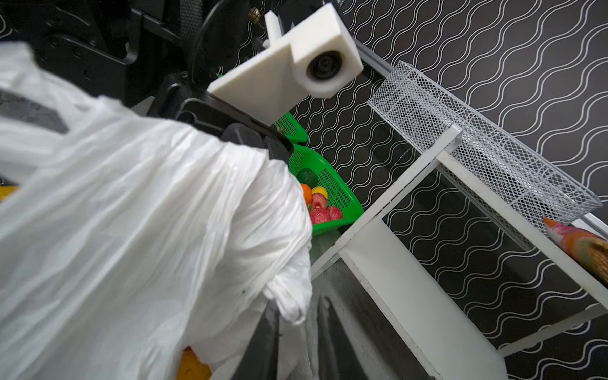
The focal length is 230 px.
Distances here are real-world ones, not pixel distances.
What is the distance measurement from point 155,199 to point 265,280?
0.168 ft

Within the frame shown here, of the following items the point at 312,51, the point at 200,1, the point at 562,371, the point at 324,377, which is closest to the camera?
the point at 324,377

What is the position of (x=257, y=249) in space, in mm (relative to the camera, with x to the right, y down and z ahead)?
(-20, 24, 97)

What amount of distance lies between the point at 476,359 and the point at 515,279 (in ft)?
0.76

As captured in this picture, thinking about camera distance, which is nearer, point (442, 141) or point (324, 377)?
point (324, 377)

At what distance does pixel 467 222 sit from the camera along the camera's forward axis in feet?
1.72

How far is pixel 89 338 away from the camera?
0.06 meters

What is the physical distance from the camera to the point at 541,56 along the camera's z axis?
0.46 meters

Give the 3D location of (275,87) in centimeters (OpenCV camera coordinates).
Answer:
(-1.8, -5.9, 13.6)

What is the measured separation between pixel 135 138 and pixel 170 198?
0.065 feet

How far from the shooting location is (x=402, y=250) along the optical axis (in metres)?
0.44

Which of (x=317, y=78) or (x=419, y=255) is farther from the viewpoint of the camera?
(x=419, y=255)

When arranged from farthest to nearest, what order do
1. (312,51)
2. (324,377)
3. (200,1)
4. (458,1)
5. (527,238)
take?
(458,1), (527,238), (200,1), (312,51), (324,377)

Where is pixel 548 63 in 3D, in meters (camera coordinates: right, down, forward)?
(0.479, -0.232, 0.449)

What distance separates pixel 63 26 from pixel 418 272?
1.691ft

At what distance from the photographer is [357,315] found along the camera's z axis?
493 millimetres

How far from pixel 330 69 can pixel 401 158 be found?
1.822 ft

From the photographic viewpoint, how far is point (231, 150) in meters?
0.09

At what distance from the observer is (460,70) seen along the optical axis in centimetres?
53.8

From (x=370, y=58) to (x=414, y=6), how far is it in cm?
16.2

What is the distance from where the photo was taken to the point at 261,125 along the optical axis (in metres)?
0.15

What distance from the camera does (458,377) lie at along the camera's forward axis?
28.8cm

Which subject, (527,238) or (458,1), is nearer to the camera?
(527,238)
